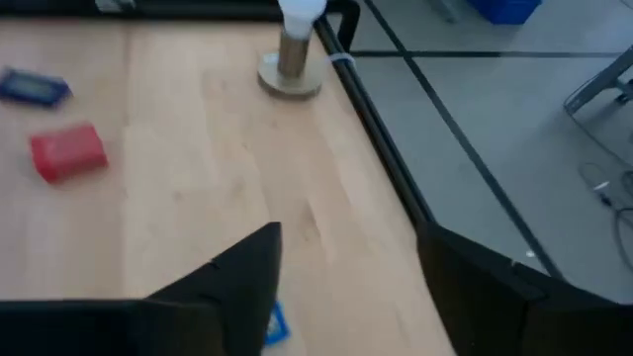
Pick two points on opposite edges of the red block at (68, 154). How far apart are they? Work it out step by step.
Actual span: about 4.9 cm
Edge pixels: (62, 129), (74, 176)
Span in the image = sqrt((74 - 62)^2 + (176 - 129)^2) = 49 px
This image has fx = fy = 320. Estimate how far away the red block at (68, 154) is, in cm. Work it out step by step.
Distance from the camera = focal length * actual span / span in the image = 320 * 4.9 / 49 = 32.0 cm
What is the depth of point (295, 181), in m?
0.380
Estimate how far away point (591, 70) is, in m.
2.594
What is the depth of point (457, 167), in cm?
165.4
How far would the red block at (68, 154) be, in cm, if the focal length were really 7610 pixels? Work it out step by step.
Distance from the camera = focal length * actual span / span in the image = 7610 * 4.9 / 49 = 761.0 cm
